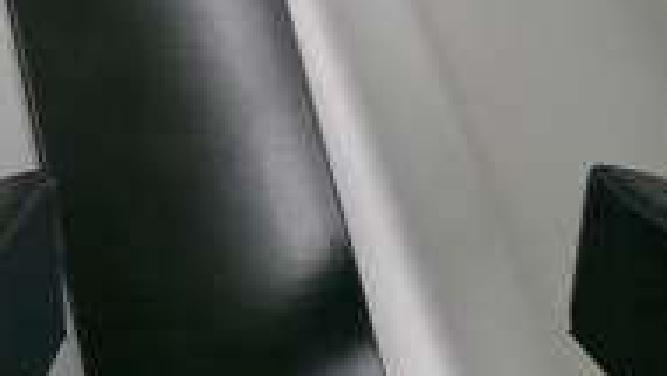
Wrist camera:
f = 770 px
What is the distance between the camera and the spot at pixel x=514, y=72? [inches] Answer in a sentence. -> The scene depth at the spot at pixel x=514, y=72 is 7.4 inches.
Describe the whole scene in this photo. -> A glossy black surface runs down the left half of the view at a slant, with a blurry reflection of light on it. To its right is a smooth, pale grey surface with a lighter band along the edge. Dark gripper fingers show at the left and right sides.
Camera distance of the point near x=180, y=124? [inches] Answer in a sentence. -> In camera coordinates, the point near x=180, y=124 has a depth of 5.0 inches.
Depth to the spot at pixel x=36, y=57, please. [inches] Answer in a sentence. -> The spot at pixel x=36, y=57 sits 4.8 inches from the camera.
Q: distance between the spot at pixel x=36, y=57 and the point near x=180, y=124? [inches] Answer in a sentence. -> The spot at pixel x=36, y=57 and the point near x=180, y=124 are 1.0 inches apart.
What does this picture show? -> It shows a close-up of a shiny black panel-like surface beside a pale grey one, seen between two dark gripper fingers.
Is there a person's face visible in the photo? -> No, there is no face in view.
